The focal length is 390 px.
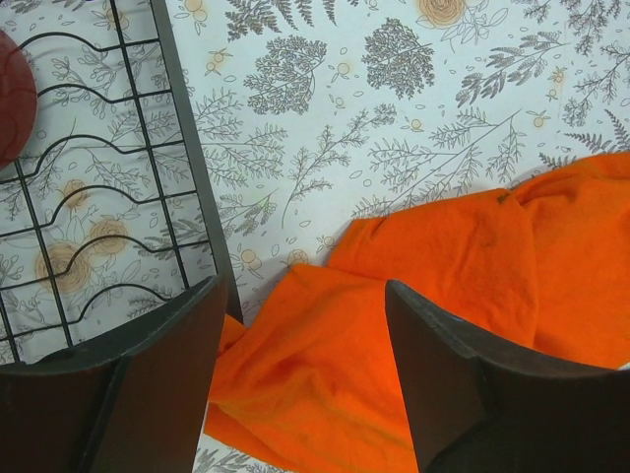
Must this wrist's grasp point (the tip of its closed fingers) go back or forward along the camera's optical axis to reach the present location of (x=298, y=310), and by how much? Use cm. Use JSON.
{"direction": "forward", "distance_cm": 11.1}

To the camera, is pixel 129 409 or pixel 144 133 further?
pixel 144 133

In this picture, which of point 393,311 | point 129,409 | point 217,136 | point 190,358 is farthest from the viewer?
point 217,136

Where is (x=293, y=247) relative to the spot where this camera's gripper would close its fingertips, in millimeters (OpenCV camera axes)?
(-9, -12, 153)

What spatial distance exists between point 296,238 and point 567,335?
0.224 m

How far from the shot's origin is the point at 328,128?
0.301 m

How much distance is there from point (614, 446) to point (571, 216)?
299 mm

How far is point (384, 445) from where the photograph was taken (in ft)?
0.934

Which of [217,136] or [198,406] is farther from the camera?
[217,136]

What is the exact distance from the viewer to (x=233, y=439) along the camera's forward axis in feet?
0.950

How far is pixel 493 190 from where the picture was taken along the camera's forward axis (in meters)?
0.291

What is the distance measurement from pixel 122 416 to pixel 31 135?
11.31 inches

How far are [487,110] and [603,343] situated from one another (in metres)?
0.208

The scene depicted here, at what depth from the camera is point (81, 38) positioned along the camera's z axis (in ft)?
0.911

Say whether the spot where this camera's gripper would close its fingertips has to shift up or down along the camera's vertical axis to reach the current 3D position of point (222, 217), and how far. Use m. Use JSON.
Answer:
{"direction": "up", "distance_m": 0.035}

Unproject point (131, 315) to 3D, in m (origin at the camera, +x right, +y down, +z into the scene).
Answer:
(-0.133, 0.057, 0.291)

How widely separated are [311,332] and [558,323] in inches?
7.78

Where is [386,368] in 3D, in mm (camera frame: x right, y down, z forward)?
(58, 93, 280)

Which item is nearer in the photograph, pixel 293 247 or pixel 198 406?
pixel 198 406

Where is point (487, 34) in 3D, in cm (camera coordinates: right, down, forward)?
(14.8, -16.8, 31.3)

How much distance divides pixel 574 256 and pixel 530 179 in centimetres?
7.2

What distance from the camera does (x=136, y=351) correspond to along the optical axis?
0.078 meters

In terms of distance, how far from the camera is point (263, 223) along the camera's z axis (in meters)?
0.299

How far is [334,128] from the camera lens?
0.302m

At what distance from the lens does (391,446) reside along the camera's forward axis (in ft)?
0.935

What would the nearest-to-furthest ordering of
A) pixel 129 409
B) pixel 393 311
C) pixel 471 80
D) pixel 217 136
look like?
1. pixel 129 409
2. pixel 393 311
3. pixel 217 136
4. pixel 471 80

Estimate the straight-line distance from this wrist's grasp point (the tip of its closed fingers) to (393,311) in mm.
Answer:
35
